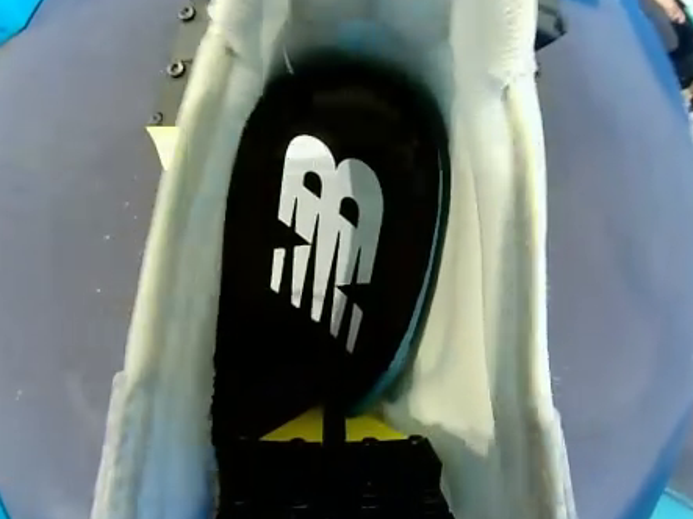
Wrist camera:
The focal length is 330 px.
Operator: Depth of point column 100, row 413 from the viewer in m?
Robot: about 0.122 m
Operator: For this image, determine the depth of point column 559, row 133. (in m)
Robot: about 0.149 m
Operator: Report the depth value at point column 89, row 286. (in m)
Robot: about 0.126 m
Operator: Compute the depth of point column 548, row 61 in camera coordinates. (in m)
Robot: about 0.153 m
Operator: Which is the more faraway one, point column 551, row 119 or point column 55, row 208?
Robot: point column 551, row 119
